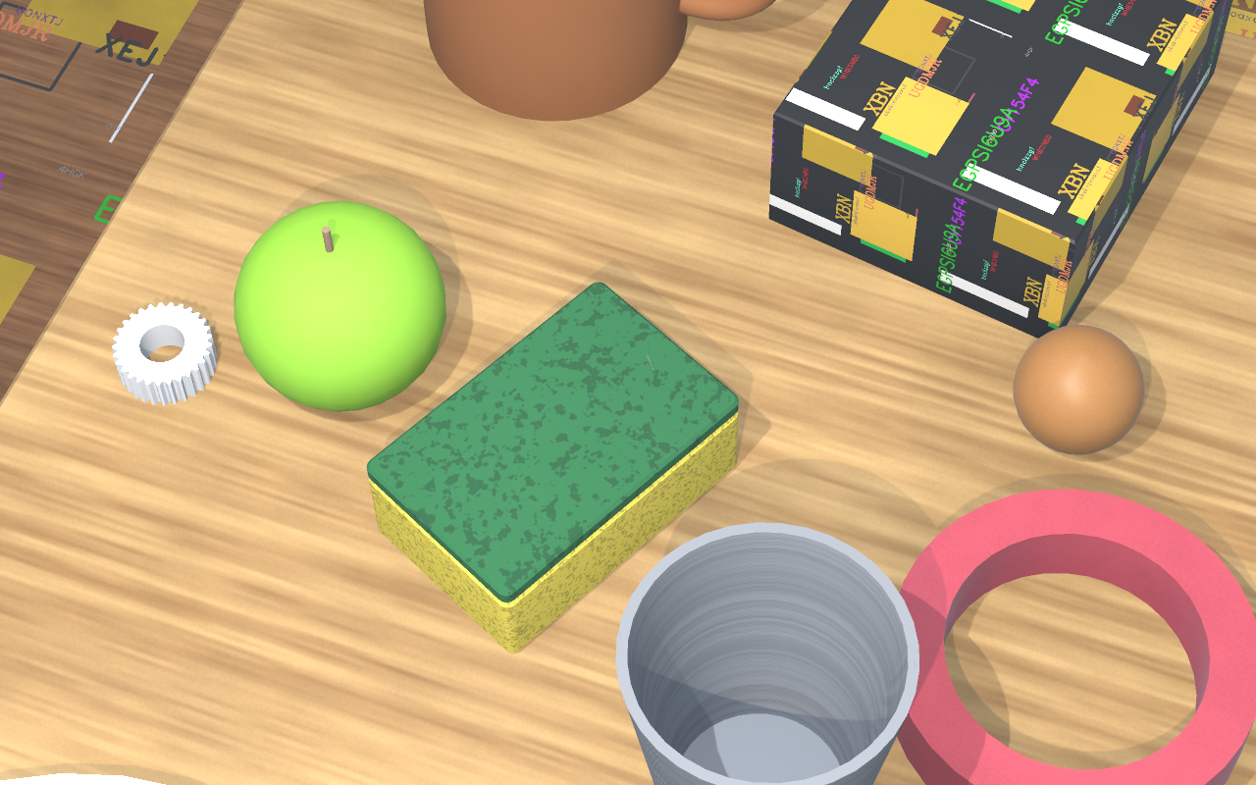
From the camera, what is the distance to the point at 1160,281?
0.868 meters

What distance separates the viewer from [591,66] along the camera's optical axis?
2.909ft

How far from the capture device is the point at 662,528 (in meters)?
0.822

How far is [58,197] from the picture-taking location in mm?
1762

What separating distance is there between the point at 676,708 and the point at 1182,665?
15.5 cm

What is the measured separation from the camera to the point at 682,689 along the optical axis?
75.5 centimetres

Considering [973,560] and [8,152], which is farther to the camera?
[8,152]

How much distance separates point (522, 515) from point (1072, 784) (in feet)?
0.573

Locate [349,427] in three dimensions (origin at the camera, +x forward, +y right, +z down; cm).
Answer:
(84.3, -8.8, 1.1)

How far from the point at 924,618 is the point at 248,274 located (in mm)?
229

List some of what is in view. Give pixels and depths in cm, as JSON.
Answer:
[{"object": "cup", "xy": [766, 660], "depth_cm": 76.2}]

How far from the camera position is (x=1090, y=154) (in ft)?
2.709

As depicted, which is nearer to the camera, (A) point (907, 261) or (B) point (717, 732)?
(B) point (717, 732)

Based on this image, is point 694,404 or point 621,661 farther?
point 694,404

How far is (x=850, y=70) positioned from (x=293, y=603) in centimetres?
24.1

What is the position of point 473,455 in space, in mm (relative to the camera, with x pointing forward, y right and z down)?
(792, -46, 19)

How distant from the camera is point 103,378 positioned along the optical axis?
2.805 ft

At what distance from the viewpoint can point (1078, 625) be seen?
801 millimetres
